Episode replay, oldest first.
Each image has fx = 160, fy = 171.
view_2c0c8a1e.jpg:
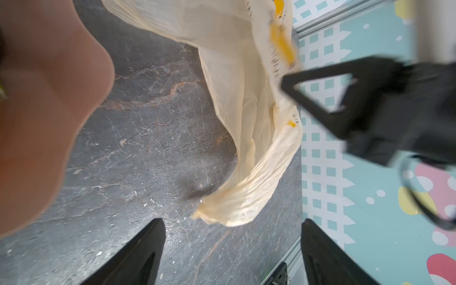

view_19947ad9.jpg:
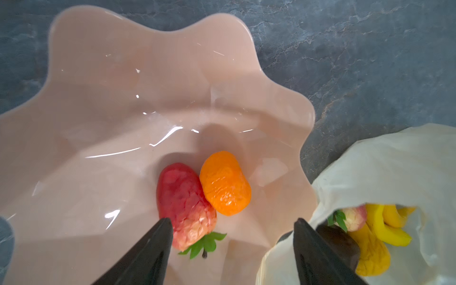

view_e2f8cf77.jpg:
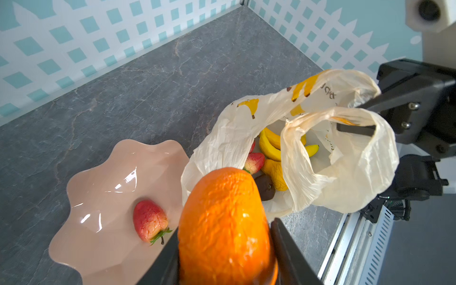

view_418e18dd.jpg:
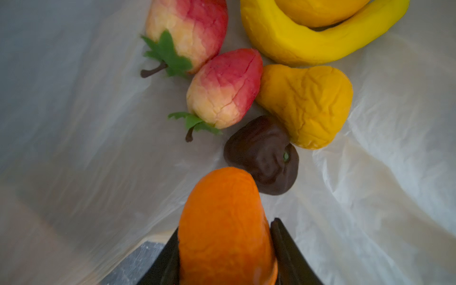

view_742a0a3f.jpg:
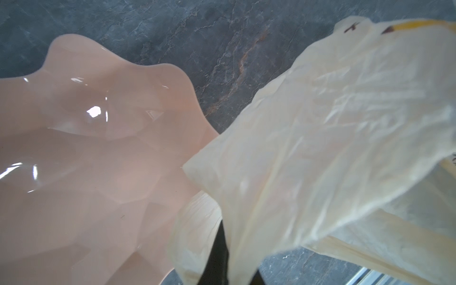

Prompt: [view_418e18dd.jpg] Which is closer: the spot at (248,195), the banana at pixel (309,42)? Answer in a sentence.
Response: Looking at the spot at (248,195) and the banana at pixel (309,42), the camera sits closer to the spot at (248,195).

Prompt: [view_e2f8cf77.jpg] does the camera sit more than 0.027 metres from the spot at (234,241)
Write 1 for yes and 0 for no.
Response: 1

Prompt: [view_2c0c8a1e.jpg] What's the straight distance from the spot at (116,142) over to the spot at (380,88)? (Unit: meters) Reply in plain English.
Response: Straight-line distance, the spot at (116,142) to the spot at (380,88): 0.254 metres.

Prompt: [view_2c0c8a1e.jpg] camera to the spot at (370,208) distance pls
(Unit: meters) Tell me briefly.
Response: The spot at (370,208) is at a depth of 0.509 metres.

